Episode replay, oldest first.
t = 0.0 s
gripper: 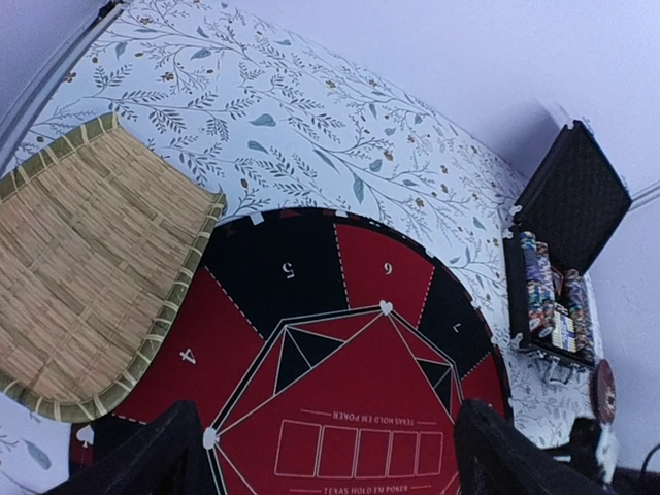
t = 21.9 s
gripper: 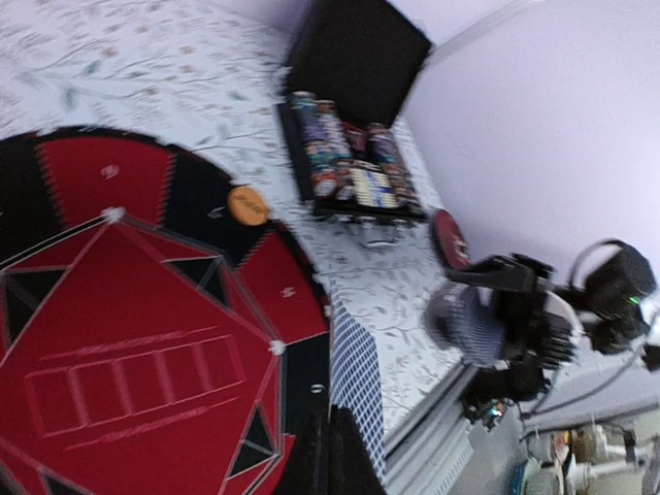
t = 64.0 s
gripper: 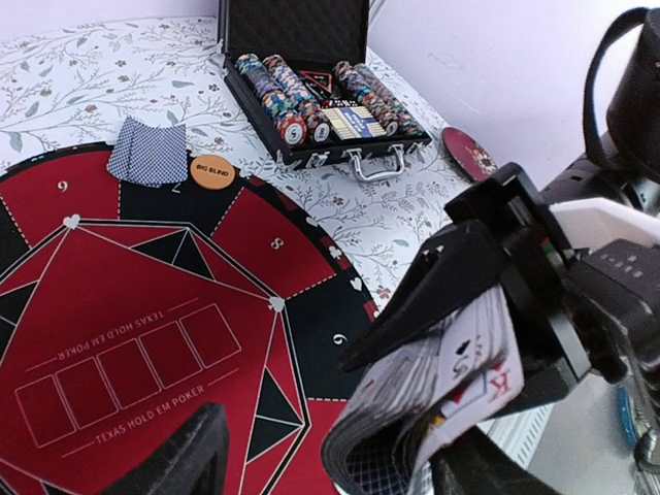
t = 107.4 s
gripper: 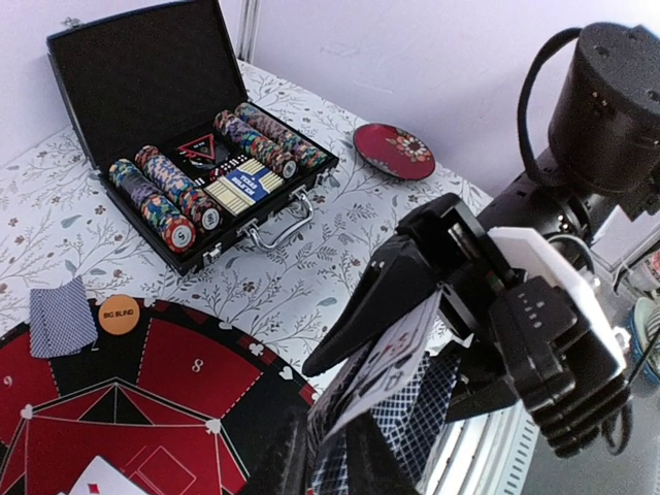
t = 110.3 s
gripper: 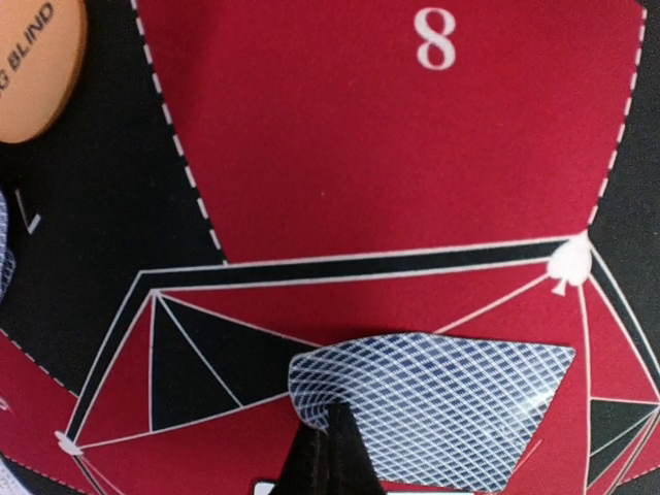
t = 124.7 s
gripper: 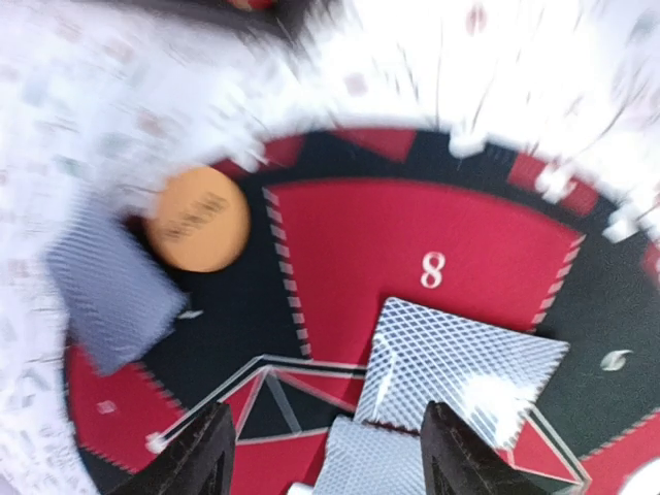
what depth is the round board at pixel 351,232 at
14.3 cm

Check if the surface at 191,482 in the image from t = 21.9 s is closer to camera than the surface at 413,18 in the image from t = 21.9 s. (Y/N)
Y

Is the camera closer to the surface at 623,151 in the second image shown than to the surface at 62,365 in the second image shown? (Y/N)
N

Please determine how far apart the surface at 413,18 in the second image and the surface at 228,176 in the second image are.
60.5 cm

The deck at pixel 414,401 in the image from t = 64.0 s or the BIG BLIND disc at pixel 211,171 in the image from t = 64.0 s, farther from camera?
the BIG BLIND disc

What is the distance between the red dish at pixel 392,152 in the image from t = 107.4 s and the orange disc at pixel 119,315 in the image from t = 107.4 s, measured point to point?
51.6 cm

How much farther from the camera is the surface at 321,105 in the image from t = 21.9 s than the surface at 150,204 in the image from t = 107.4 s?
11.8 cm

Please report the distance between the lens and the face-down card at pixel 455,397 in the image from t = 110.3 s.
8.6 cm

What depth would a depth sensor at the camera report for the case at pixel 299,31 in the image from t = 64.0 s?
50.4 cm

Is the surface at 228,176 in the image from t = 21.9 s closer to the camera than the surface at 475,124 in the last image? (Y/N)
N

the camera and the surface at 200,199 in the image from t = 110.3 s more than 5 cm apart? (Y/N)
Y

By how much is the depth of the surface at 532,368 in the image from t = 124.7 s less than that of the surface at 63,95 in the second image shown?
12.1 cm

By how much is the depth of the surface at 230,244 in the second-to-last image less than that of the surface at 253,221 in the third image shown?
26.9 cm

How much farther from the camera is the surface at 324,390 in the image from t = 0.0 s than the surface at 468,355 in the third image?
19.2 cm

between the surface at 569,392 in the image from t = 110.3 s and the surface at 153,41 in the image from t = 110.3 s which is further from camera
the surface at 569,392 in the image from t = 110.3 s

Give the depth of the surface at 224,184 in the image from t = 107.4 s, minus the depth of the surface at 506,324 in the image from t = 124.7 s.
31.4 cm

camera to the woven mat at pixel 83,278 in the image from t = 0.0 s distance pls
20.7 cm

